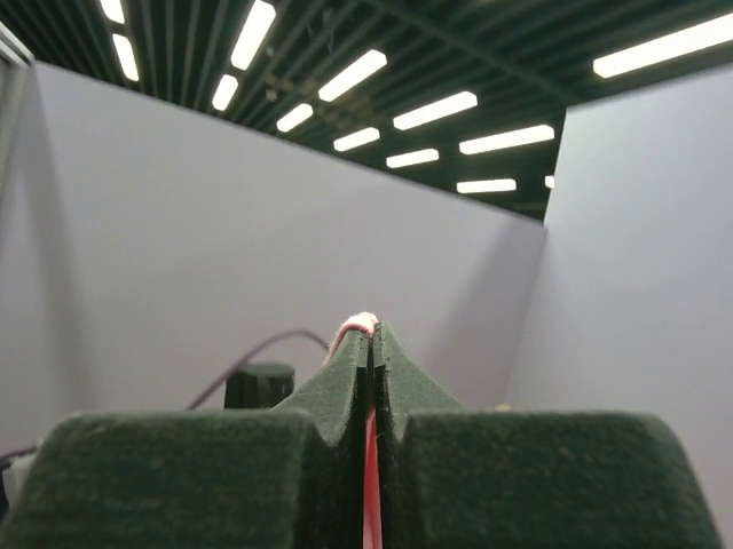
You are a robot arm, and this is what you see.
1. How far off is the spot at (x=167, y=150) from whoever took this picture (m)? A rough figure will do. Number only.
0.7
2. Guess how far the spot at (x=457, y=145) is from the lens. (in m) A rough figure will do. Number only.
4.1
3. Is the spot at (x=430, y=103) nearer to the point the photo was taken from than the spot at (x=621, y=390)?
no
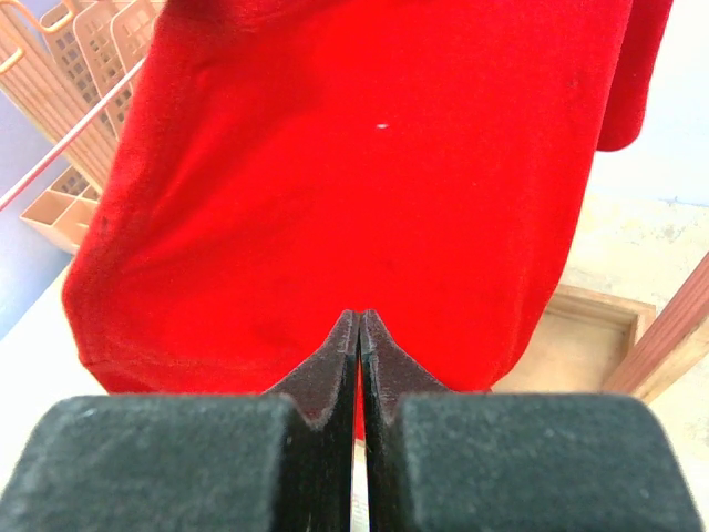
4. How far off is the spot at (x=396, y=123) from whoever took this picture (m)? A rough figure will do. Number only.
0.2
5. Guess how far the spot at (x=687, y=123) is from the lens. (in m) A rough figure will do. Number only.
0.5
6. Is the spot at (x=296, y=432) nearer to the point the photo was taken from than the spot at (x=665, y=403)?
yes
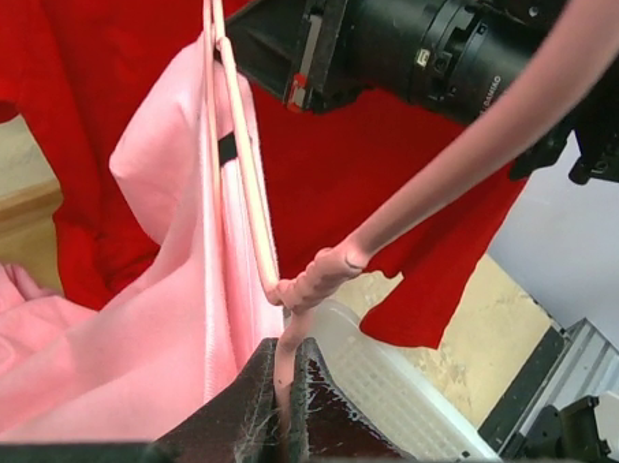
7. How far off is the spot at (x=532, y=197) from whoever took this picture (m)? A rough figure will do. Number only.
0.8
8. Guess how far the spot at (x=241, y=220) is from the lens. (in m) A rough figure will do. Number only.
0.2
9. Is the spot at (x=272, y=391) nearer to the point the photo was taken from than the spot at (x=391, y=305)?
yes
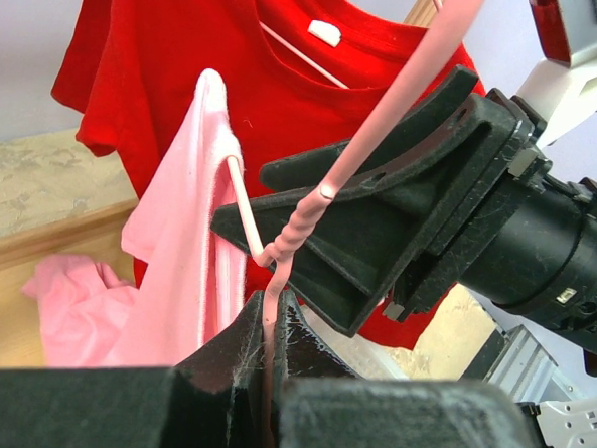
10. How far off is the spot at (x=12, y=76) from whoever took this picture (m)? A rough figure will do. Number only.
0.5
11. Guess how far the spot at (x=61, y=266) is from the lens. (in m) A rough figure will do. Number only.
0.5
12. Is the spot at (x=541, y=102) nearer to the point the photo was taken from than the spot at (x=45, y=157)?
yes
